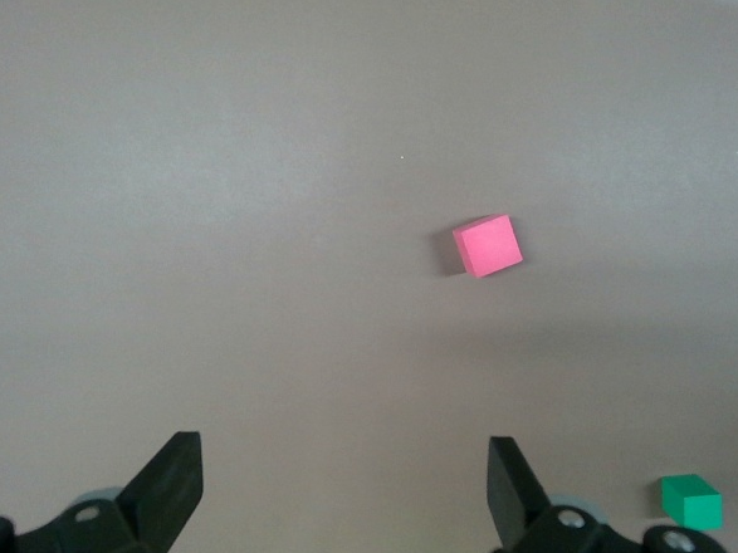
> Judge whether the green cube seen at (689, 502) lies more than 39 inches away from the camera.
nope
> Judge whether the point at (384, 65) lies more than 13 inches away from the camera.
yep
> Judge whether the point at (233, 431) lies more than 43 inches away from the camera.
nope
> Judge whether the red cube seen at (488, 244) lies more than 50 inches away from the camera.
nope
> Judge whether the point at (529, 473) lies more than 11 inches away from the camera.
nope
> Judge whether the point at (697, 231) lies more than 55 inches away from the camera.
nope
